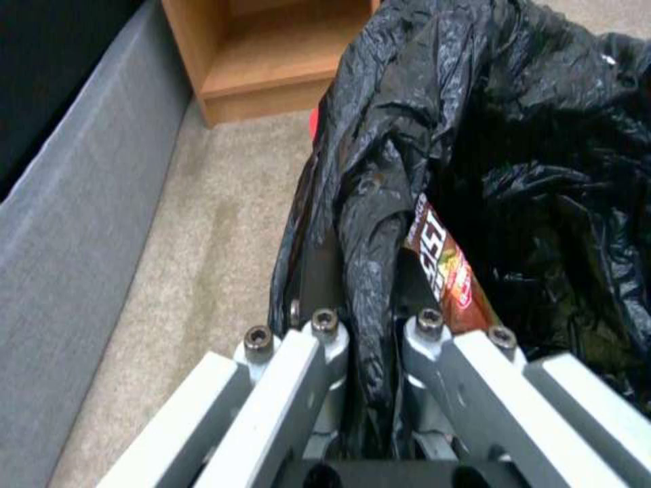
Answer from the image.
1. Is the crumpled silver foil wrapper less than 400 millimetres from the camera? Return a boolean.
I can't answer that: there isn't a crumpled silver foil wrapper in the photo.
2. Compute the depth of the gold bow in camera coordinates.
I can't see the gold bow here.
3. Of the spot at (22, 230) and the wrapper, which one is farther from the camera?
the spot at (22, 230)
